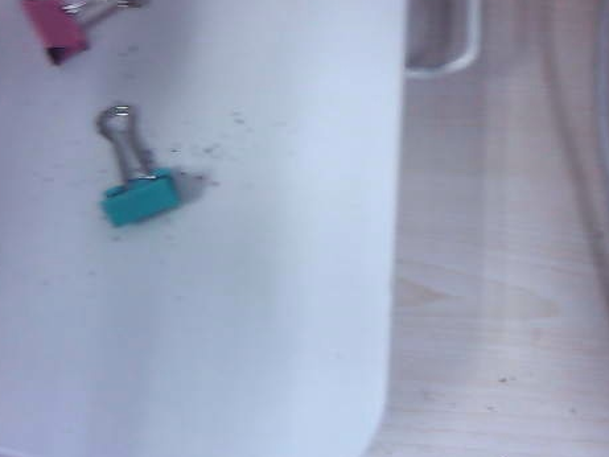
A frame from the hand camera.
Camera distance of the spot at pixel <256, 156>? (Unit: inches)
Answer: 9.3 inches.
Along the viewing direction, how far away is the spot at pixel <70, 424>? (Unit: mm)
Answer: 212 millimetres.
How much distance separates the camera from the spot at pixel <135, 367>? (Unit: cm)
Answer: 21.6 centimetres.
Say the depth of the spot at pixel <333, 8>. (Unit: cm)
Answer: 25.3 centimetres.
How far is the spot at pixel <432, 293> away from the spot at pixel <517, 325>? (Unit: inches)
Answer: 1.6 inches.
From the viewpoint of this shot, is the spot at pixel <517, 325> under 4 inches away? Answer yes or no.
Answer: No.
